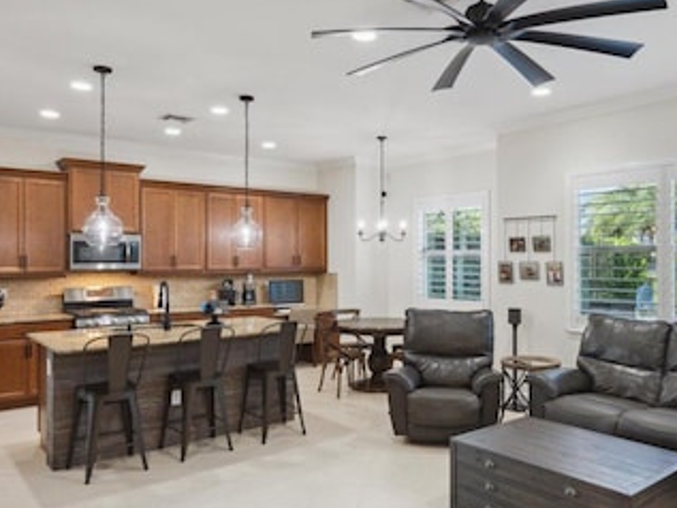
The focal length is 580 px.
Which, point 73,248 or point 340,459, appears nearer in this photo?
point 340,459

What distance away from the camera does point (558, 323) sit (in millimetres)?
5589

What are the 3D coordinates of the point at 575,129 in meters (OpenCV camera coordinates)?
(2.31, -1.21, 5.44)

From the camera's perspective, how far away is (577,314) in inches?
214

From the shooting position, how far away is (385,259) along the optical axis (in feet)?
27.9

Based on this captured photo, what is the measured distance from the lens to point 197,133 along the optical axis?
22.3ft

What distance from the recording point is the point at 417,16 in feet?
10.9

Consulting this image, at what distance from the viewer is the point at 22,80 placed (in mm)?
4873

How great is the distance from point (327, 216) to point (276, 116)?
3047 millimetres

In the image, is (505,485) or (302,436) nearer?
(505,485)

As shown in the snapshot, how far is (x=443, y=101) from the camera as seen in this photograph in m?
5.26

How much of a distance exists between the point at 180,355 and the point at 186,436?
693mm

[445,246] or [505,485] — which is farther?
[445,246]

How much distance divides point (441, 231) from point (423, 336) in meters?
2.69

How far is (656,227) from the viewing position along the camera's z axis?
483 centimetres

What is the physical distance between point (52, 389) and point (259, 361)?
65.2 inches

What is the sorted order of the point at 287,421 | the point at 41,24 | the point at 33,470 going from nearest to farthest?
the point at 41,24, the point at 33,470, the point at 287,421

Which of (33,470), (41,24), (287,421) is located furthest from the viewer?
(287,421)

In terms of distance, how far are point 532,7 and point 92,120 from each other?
4644 millimetres

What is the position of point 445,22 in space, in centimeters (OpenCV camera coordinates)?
(64, -136, 337)

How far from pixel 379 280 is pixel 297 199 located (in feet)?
5.48

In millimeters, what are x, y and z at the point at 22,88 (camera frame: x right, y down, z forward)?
(-2588, -1377, 5112)

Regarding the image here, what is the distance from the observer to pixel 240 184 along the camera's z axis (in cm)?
836
